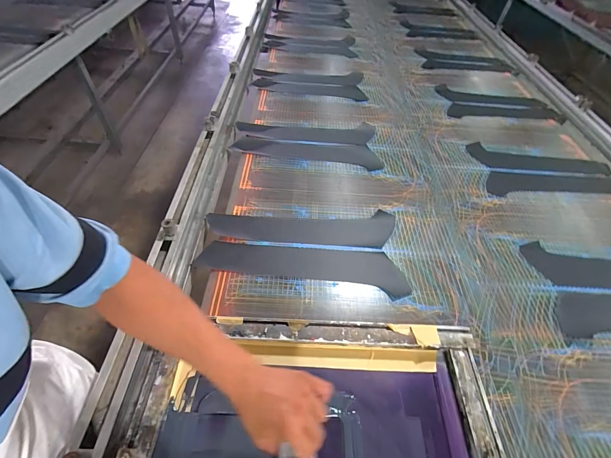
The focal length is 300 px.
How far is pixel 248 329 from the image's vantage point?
52.8 centimetres

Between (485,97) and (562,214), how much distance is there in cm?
63.4

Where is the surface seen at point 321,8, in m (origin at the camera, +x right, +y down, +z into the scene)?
(0.093, -1.289, 1.777)

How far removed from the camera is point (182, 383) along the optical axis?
0.489 meters

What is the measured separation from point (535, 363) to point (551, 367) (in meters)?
0.026

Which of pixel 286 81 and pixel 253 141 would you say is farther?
pixel 286 81

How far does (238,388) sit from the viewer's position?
35.7 centimetres

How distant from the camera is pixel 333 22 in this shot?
167.5 cm

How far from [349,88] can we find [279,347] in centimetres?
102.1

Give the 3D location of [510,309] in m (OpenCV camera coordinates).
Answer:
(0.412, 0.163, 0.610)

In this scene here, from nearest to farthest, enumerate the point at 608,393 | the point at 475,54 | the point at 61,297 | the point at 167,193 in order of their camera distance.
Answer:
the point at 61,297
the point at 608,393
the point at 475,54
the point at 167,193

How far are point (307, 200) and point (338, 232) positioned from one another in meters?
0.131

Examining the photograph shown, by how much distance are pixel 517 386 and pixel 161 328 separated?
57.5cm

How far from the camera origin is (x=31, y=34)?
128.1cm

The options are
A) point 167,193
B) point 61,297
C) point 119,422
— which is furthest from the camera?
point 167,193

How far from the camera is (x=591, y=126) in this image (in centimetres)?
105.7

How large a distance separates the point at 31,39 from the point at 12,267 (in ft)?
5.229

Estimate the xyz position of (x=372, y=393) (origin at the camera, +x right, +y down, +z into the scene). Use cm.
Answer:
(11.0, 27.0, 49.8)

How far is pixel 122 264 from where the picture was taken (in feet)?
1.150

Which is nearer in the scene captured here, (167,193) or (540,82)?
(540,82)

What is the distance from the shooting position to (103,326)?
1230 millimetres

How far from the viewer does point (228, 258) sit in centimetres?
64.3

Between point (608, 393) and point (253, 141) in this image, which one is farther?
point (253, 141)
